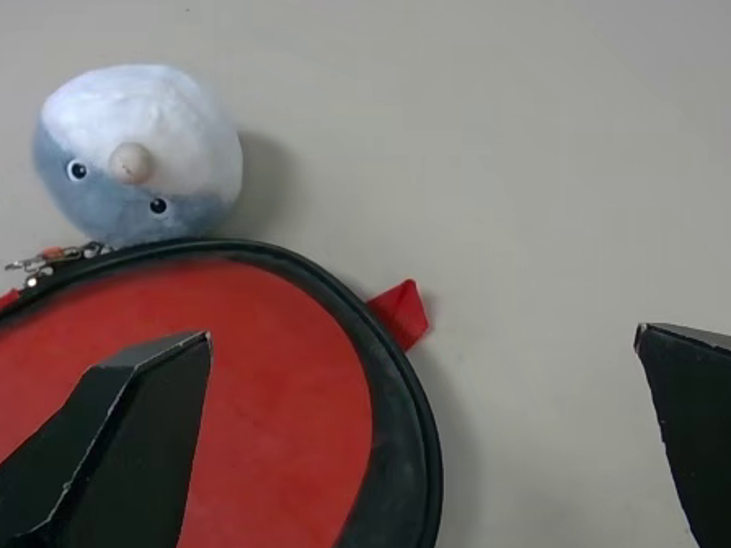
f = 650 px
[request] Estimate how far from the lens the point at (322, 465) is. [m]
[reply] About 0.201 metres.
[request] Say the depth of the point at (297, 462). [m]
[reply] About 0.202 metres.
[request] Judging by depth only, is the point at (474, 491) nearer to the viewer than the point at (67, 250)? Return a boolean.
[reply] True
